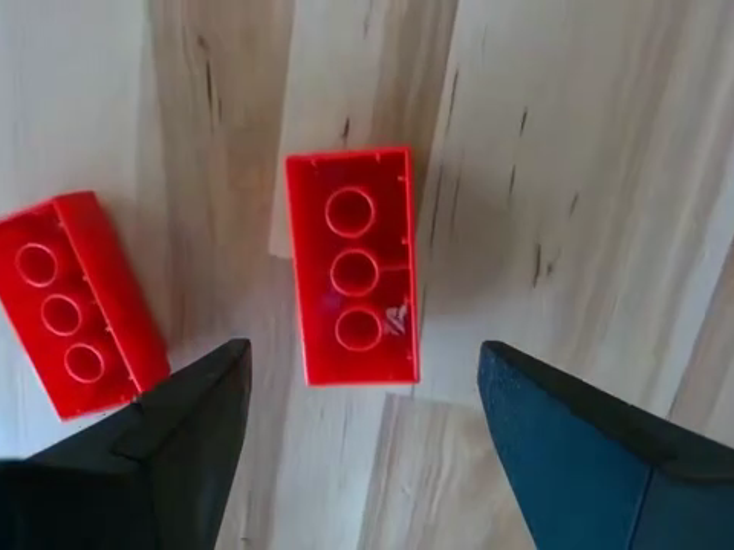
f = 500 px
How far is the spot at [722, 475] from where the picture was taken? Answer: 0.055m
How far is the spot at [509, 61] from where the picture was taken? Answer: 0.140m
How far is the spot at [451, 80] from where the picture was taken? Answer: 0.141m
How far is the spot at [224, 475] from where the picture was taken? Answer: 0.082m
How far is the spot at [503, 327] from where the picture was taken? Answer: 0.159m
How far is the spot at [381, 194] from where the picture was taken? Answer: 0.129m
